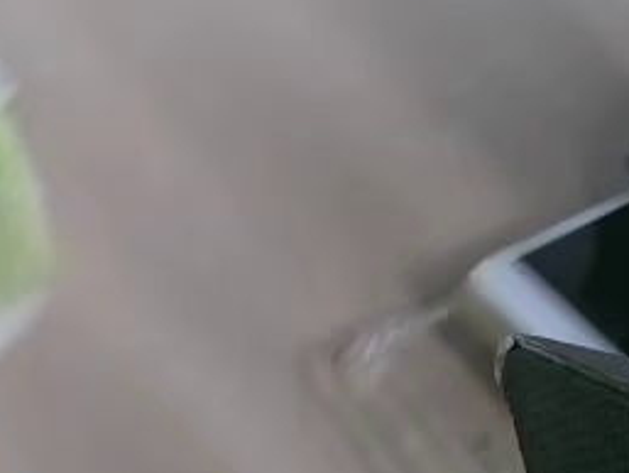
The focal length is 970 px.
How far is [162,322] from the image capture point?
0.607 ft

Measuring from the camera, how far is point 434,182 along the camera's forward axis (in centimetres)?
24.9

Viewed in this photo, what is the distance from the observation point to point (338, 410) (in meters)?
0.19

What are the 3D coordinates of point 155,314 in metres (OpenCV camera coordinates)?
(-0.031, 0.015, 0.185)

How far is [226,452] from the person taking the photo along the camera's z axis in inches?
6.77

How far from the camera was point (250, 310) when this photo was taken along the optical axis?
0.20 metres

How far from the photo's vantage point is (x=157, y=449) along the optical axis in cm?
16.5

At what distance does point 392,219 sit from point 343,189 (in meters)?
0.01

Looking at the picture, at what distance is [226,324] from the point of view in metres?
0.19

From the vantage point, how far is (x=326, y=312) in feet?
0.68

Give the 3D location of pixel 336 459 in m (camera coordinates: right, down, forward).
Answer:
(0.004, 0.042, 0.182)

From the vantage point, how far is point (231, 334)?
7.52 inches

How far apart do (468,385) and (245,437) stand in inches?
2.16

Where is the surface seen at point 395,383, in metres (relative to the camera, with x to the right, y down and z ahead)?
(0.016, 0.030, 0.201)
